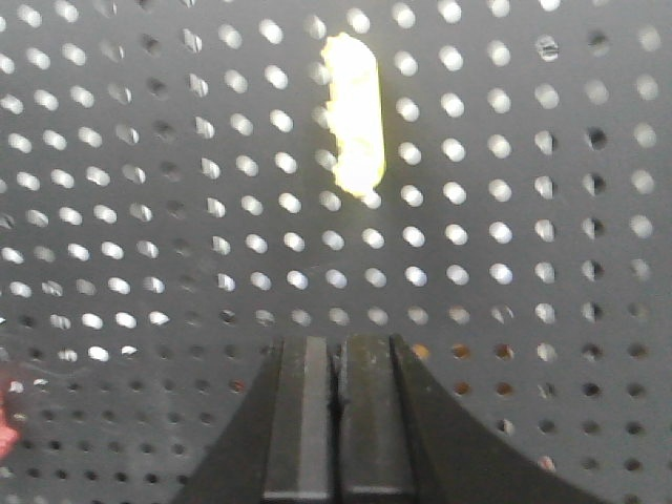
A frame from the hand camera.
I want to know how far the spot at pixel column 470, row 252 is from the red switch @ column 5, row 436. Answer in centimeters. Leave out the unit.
22.8
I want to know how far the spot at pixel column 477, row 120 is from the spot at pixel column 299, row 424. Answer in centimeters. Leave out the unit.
13.8
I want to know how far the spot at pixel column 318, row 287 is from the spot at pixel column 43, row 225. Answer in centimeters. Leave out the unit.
12.1
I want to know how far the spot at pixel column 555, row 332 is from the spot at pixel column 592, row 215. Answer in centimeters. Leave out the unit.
4.6
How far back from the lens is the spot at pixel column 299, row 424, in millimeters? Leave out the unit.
81
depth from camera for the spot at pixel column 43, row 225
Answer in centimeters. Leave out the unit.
22.4
